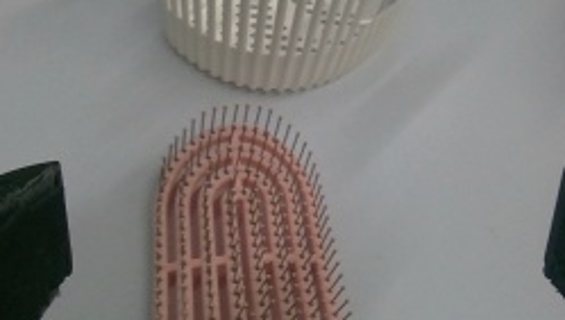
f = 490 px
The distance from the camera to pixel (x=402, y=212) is 9.4 inches.
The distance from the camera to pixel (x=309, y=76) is 10.0 inches.
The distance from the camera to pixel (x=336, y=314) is 7.8 inches.
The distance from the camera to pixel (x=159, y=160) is 9.2 inches.
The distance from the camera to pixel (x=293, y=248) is 8.1 inches.
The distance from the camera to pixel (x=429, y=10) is 12.9 inches.
